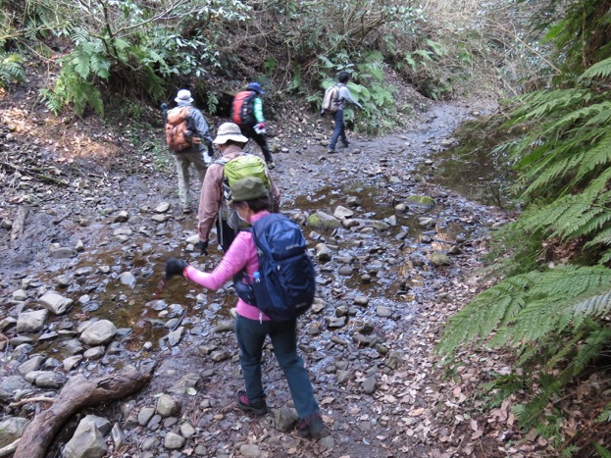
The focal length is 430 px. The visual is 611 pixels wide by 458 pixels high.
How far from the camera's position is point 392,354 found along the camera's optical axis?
4.03 m

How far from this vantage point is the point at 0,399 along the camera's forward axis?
3756 millimetres

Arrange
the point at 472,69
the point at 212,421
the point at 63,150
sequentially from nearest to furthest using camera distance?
the point at 212,421, the point at 63,150, the point at 472,69

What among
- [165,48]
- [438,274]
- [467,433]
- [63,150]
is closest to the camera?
[467,433]

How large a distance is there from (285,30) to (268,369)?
10.3m

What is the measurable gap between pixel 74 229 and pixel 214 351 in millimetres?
3525

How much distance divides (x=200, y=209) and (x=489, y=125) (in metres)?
9.08

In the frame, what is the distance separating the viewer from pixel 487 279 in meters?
4.60

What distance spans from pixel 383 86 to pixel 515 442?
12877mm

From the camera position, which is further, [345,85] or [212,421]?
[345,85]

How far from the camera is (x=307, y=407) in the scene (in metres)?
3.24

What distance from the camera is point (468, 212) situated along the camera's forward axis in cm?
701

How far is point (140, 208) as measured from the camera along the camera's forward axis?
714 cm

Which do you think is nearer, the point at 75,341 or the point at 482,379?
the point at 482,379

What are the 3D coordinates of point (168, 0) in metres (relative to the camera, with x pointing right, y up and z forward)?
(-2.74, 4.58, 8.49)

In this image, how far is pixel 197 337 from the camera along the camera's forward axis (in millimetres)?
4427

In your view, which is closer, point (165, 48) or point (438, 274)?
point (438, 274)

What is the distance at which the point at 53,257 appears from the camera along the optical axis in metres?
5.81

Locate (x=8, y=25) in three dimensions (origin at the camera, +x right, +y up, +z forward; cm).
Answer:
(-550, 378, 805)

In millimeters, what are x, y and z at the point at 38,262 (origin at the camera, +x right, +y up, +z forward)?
(-3430, -419, 5713)

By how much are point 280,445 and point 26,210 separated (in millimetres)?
5414

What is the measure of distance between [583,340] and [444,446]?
1.17 meters

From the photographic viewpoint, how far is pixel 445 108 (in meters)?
15.6
